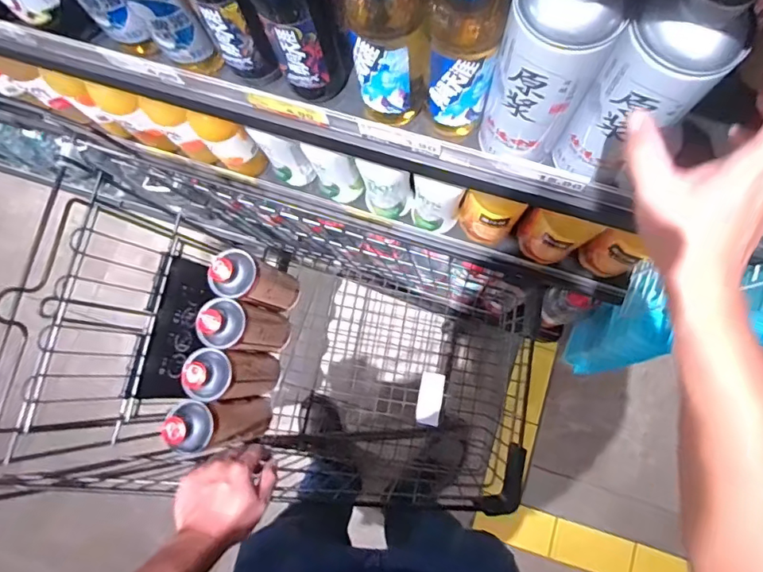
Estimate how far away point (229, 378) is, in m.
0.81
